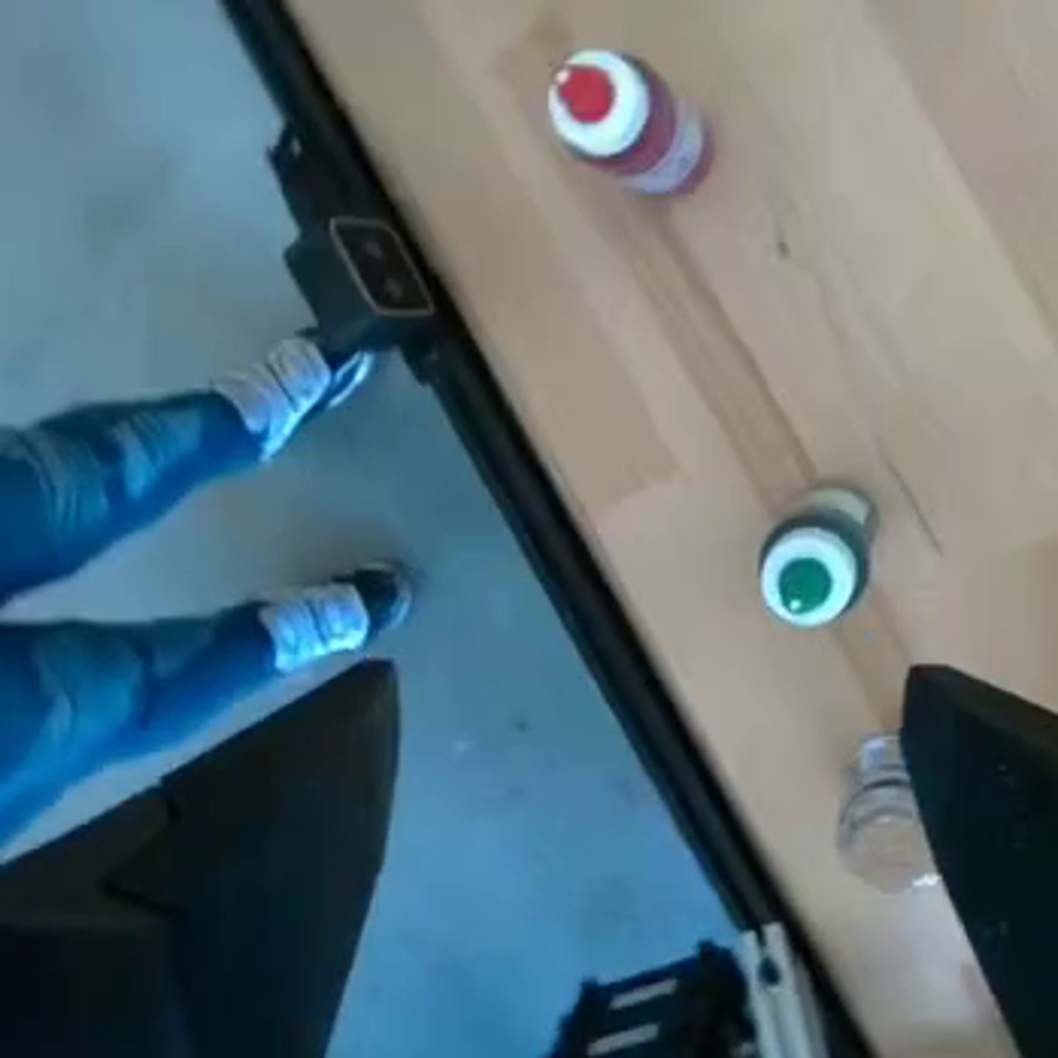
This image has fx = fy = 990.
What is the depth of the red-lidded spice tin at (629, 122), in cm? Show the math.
Physical size ≈ 3.0 cm
Opposite edges: (603, 168), (657, 76)
Size in pixels = √((657 - 603)² + (168 - 76)²) = 107 px
Depth = focal length × physical size / size in pixels = 990 × 3.0 / 107 = 27.8 cm
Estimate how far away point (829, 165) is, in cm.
35.9
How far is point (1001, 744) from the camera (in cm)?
8.6
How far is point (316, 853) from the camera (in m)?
0.081
